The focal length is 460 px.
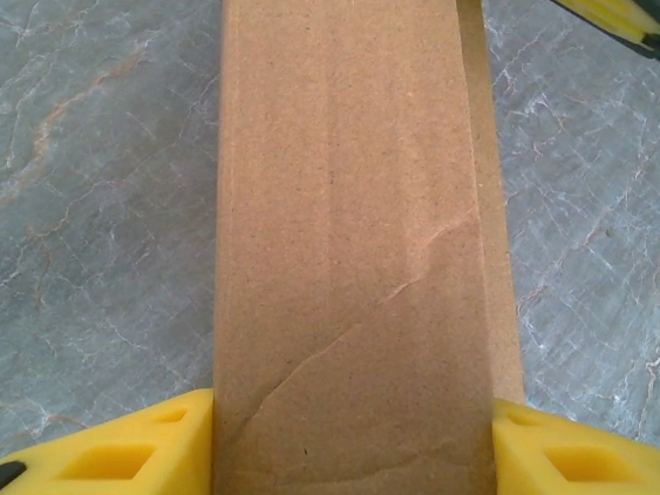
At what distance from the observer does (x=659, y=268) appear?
1.027 feet

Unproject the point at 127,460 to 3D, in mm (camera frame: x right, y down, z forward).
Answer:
(-32, 33, 73)

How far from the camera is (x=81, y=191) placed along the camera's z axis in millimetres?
244

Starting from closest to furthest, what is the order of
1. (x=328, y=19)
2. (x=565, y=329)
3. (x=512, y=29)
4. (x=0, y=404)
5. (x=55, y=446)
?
(x=55, y=446), (x=328, y=19), (x=0, y=404), (x=565, y=329), (x=512, y=29)

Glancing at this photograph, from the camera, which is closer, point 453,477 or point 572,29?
point 453,477

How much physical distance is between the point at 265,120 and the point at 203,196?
17.5 cm

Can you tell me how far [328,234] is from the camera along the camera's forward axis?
0.285 ft

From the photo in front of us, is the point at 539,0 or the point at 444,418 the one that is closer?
the point at 444,418

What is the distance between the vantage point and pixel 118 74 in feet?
0.86

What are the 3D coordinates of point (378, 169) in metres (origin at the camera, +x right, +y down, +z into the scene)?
(0.009, -0.015, 0.090)

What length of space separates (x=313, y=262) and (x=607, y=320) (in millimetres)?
282

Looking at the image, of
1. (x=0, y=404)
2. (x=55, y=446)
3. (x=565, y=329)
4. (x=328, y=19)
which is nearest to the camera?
(x=55, y=446)

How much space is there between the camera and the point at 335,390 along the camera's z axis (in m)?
0.08

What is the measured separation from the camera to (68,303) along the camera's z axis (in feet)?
0.76

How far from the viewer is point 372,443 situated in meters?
0.08

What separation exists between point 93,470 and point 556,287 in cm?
28.6

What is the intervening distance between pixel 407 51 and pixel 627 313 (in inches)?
11.24

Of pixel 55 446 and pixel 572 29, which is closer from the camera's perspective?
pixel 55 446

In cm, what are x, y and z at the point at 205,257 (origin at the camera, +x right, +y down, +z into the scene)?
(-6.7, 0.5, 25.0)

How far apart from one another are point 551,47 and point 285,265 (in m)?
0.34

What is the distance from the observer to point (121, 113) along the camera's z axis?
258mm

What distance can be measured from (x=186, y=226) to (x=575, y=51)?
1.021 ft

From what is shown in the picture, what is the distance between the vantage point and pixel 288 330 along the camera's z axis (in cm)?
8.3
